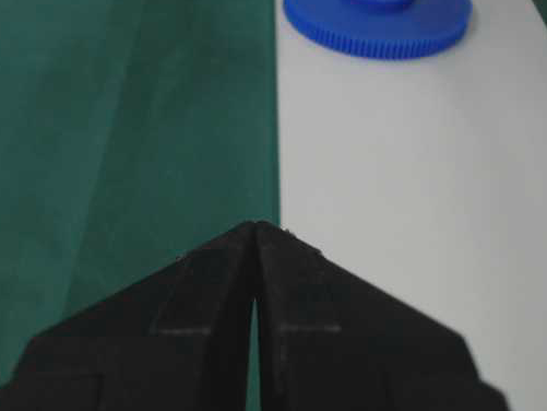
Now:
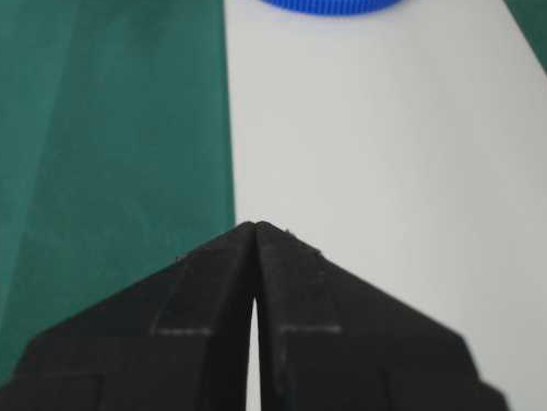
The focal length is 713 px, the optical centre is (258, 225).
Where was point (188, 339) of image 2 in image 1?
on the gripper
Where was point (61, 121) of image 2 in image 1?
[114, 158]
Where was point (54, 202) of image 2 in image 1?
[104, 239]
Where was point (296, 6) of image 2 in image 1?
[348, 48]
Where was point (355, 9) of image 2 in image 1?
[408, 52]
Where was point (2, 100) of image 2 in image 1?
[57, 134]
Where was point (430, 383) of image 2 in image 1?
on the gripper
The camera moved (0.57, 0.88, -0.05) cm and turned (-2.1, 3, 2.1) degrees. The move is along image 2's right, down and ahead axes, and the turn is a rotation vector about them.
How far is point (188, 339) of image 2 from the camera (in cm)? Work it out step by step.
Same point in image 1: it moves with the camera, so can't triangulate
Estimated depth ~ 8.3 cm
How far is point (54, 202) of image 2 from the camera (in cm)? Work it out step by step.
Same point in image 1: (104, 239)
Lens distortion: small
Without the rotation = (104, 239) rotated by (2.1, -3, -2.1) degrees = (65, 219)
Shift in y = 219 - 202 = 17 px
Pixels from centre = 219 - 225 = -6 px
Depth = (focal length * move down - pixels from centre * move ahead) / shift = (713 * 0.88 - (-6) * (-0.05)) / 17 = (627.44 - 0.3) / 17 = 627.14 / 17 = 36.9 cm
